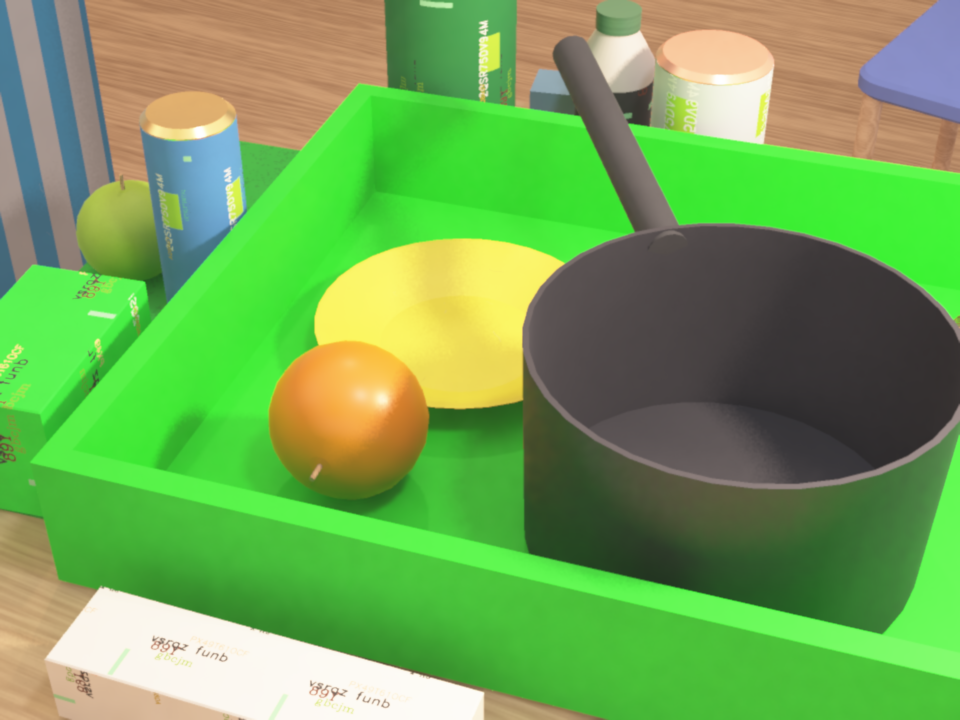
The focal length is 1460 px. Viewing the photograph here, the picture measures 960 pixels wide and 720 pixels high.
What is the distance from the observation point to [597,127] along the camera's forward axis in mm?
793

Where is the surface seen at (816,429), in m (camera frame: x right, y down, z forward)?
(0.180, 0.037, 0.781)

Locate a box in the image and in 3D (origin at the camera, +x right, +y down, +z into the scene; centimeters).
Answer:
[56, 360], at (-21.1, 0.0, 72.9)

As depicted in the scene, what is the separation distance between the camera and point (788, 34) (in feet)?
10.26

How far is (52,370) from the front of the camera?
0.72 metres

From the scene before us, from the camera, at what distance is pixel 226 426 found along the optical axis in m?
0.80

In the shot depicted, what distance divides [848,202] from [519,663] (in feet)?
1.31

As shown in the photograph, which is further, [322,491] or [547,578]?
[322,491]

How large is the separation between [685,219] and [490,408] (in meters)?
0.21

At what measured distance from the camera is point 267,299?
852mm

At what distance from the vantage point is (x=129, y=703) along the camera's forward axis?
0.62 meters

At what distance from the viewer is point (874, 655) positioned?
1.872ft

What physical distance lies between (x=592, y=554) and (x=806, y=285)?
196 millimetres

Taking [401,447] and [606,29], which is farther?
[606,29]

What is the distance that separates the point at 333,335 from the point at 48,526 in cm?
21.0

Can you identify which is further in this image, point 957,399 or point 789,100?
point 789,100

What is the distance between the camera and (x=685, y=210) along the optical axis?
92.8 centimetres

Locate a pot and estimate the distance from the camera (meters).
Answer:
(733, 402), 0.797 meters

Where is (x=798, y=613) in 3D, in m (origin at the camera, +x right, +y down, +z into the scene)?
(0.136, 0.108, 0.626)
